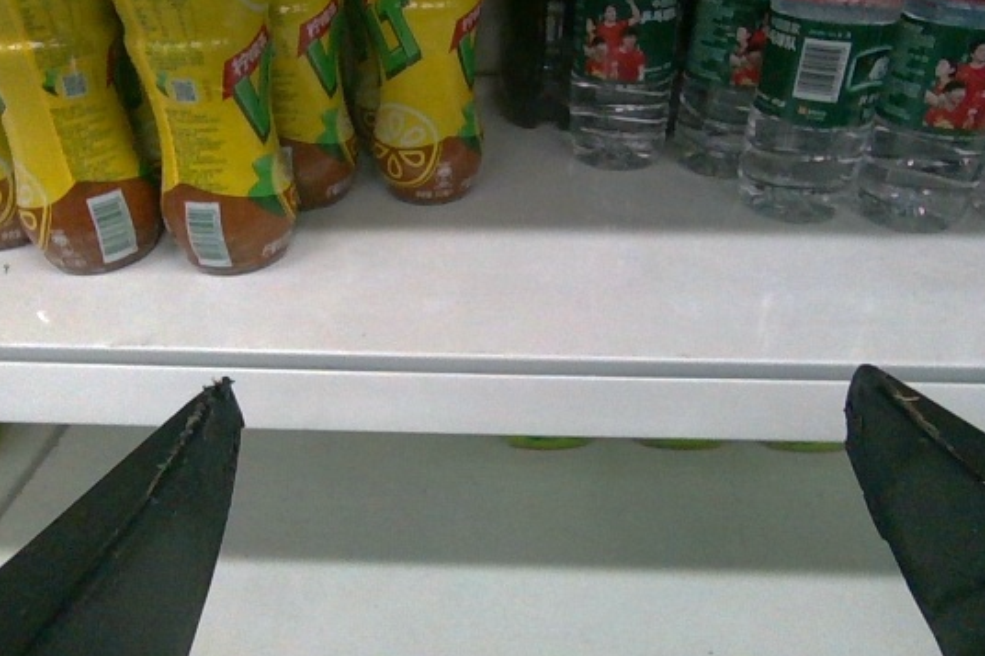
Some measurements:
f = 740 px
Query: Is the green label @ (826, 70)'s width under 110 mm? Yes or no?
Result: Yes.
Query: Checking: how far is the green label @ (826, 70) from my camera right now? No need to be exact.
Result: Approximately 375 mm.
